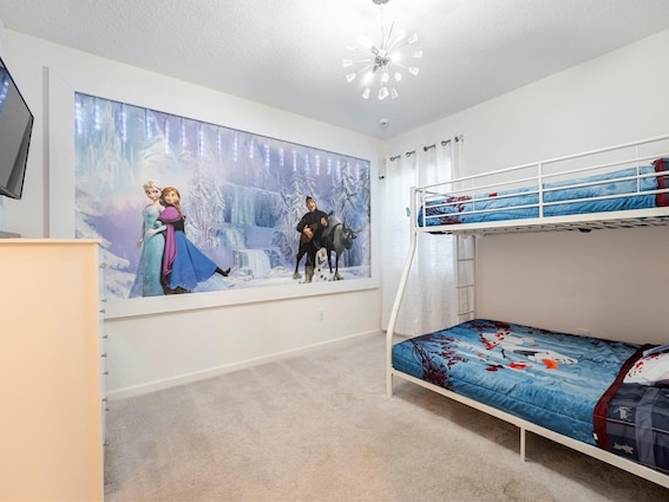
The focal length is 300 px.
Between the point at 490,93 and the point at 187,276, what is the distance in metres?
3.38

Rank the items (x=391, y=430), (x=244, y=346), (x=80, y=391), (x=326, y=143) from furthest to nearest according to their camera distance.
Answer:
(x=326, y=143) > (x=244, y=346) > (x=391, y=430) > (x=80, y=391)

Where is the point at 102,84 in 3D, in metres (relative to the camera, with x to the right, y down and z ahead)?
(-1.81, -1.30, 2.33)

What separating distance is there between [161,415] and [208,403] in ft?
1.02

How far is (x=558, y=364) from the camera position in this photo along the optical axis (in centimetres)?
187

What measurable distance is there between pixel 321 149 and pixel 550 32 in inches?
88.5

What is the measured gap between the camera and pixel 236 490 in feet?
4.73

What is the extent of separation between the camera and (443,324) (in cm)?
340

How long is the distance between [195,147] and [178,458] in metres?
2.37

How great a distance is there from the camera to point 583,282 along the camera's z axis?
8.24ft

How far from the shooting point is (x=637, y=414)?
1262 mm

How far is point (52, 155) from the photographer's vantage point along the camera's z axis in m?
2.16

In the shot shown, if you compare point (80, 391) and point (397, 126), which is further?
point (397, 126)

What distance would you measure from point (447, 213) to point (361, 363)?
5.56ft

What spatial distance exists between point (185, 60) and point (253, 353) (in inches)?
105

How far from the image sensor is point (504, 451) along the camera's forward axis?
5.52 feet

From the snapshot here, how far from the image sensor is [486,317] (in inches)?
124

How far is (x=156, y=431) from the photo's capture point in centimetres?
192

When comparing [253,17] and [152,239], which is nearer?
[253,17]

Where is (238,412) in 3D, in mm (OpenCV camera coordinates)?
(-682, 1157, 2142)

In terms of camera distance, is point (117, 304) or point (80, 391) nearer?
point (80, 391)

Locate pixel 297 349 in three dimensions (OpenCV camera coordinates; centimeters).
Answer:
(-40, 108, 330)

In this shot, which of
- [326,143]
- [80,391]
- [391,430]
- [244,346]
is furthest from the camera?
[326,143]
